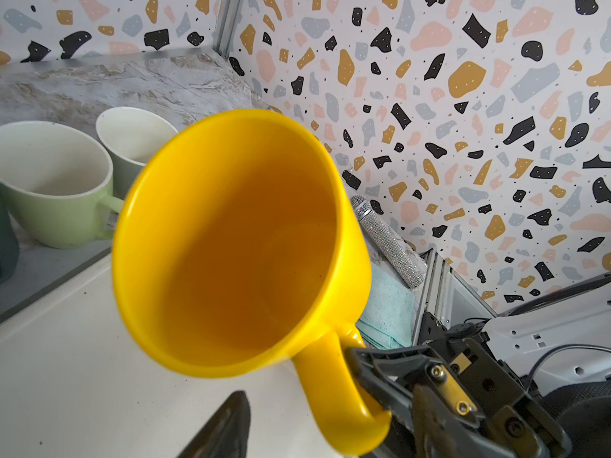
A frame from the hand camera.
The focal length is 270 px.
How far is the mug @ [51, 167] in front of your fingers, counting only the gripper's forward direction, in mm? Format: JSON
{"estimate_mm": 221}
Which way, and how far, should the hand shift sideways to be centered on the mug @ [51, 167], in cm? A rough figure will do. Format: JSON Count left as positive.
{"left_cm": 28}
